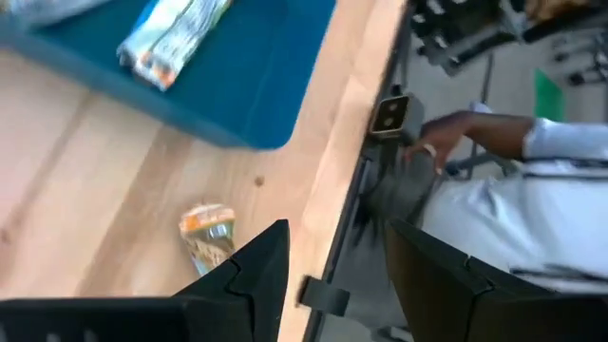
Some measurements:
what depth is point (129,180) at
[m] ~0.21 m
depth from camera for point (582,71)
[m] ~3.18 m
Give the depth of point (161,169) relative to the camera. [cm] ~22 cm
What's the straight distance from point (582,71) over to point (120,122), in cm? ~436 cm
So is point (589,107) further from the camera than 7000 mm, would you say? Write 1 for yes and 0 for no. 0
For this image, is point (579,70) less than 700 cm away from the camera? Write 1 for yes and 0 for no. 1
